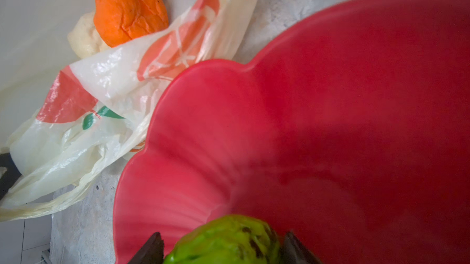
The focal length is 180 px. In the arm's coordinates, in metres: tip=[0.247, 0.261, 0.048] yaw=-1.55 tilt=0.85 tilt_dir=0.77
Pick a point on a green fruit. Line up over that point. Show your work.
Green fruit: pixel (225, 253)
Going straight down, the gripper lands at: (225, 238)
Offset right in the image ≈ 0.017 m
Offset up in the image ≈ 0.006 m, after correcting for the viewing angle (in raw pixels, the point is below the landing spot)
Image right, in the arm's axes = (cos(yaw), sin(yaw)) = (cos(-1.55), sin(-1.55)) = (0.021, -1.000)
Image up, in the arm's axes = (-sin(yaw), cos(yaw)) = (1.000, 0.021)
Move = offset right × image right + offset up × image up = 0.017 × (0.021, -1.000) + 0.006 × (1.000, 0.021) = (0.006, -0.017) m
New position = tip + move = (0.247, 0.261) + (0.006, -0.017) = (0.253, 0.244) m
Distance to move = √(0.006² + (-0.017)²) = 0.018 m
Lined up already (within 0.02 m)? 0.018 < 0.02, so yes
